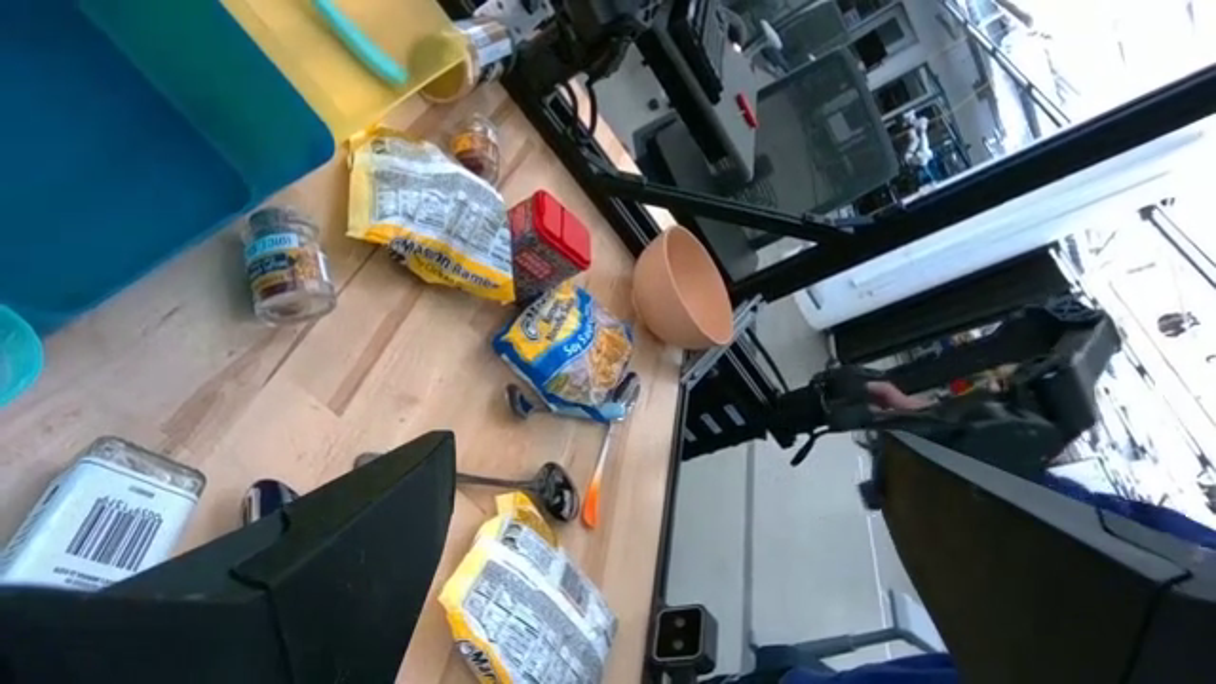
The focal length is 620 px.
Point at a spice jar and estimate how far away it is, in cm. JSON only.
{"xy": [285, 257], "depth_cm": 32.5}
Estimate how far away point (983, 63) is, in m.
4.17
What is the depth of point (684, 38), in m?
1.05
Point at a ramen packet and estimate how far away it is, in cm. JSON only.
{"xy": [563, 344], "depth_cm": 50.4}
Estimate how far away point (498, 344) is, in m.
0.48
